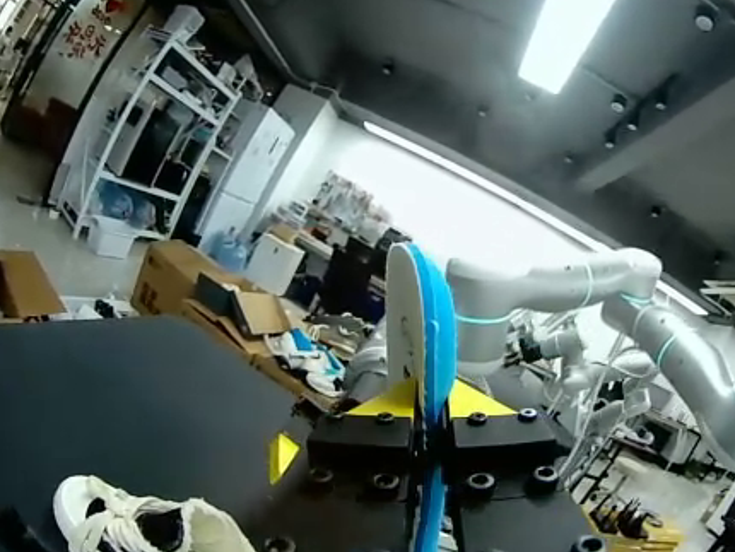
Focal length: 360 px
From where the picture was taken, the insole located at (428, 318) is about 4 inches away.
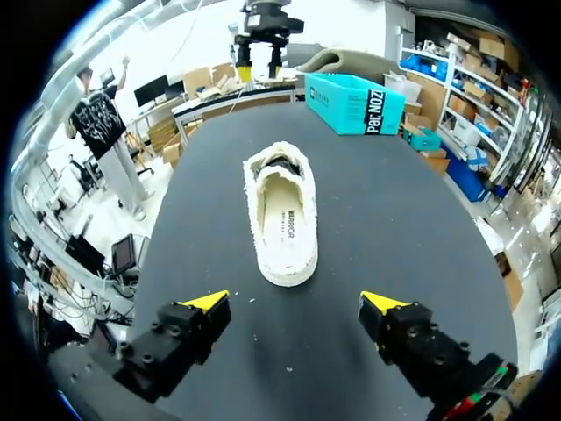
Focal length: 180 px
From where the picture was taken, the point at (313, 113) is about 23 inches away.
